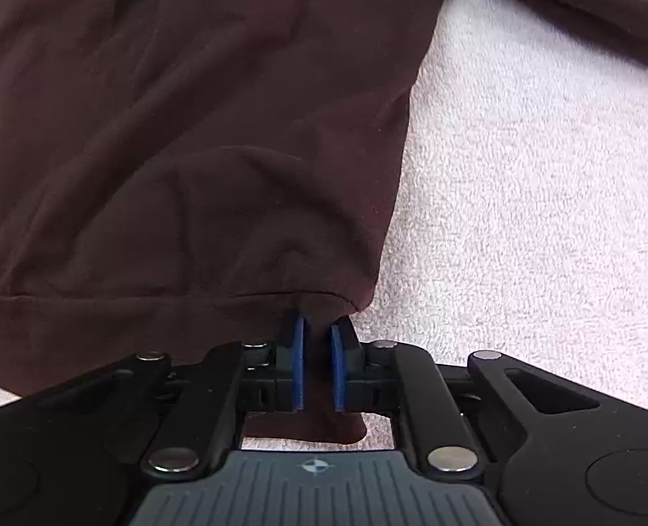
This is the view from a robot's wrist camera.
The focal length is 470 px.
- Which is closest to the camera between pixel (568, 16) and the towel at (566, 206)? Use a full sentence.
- Between the towel at (566, 206) and pixel (568, 16), the nearer to the camera turns out to be the towel at (566, 206).
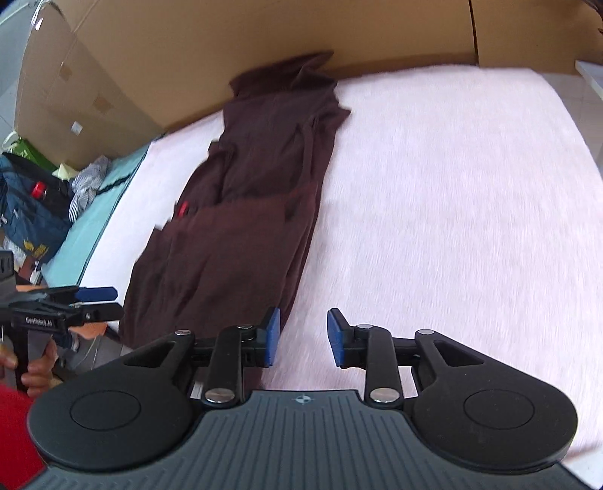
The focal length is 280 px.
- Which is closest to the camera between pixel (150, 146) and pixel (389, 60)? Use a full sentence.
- Between pixel (389, 60) and pixel (150, 146), the nearer to the camera turns out to be pixel (389, 60).
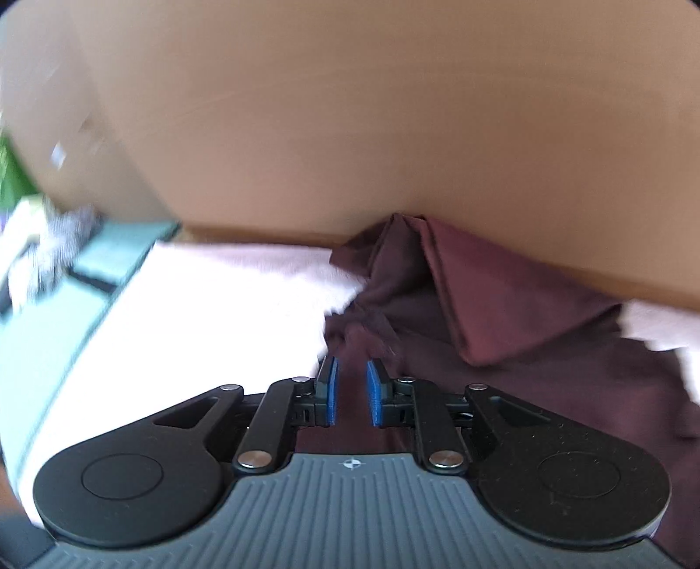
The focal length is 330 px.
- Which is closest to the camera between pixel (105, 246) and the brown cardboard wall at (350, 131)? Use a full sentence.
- Between the brown cardboard wall at (350, 131) and pixel (105, 246), the nearer to the camera turns out to be the brown cardboard wall at (350, 131).
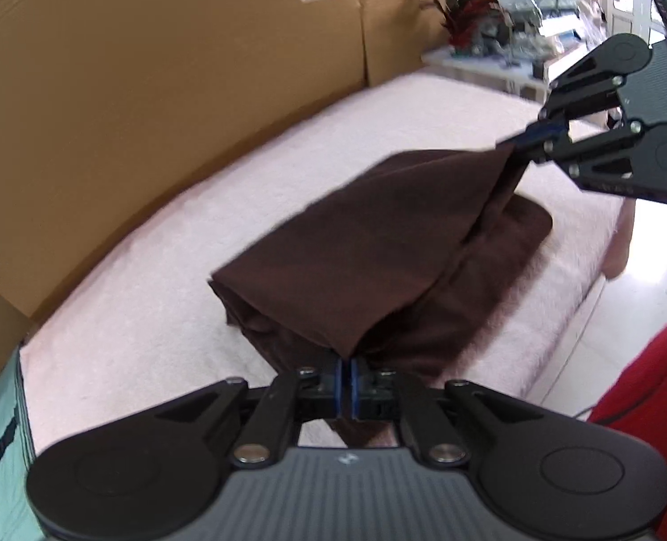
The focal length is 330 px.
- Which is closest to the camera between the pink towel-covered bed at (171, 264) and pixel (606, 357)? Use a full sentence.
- Between pixel (606, 357) and the pink towel-covered bed at (171, 264), the nearer to the camera turns out to be the pink towel-covered bed at (171, 264).
